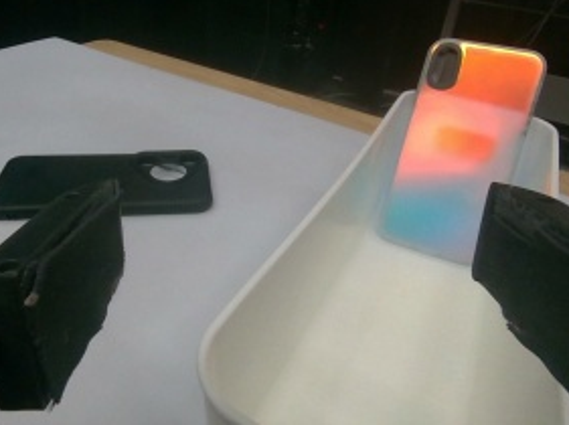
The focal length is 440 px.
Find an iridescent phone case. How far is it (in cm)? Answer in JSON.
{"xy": [464, 146], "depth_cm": 29.7}
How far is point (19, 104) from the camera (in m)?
0.473
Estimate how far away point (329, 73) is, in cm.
229.1
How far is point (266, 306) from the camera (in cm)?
16.4
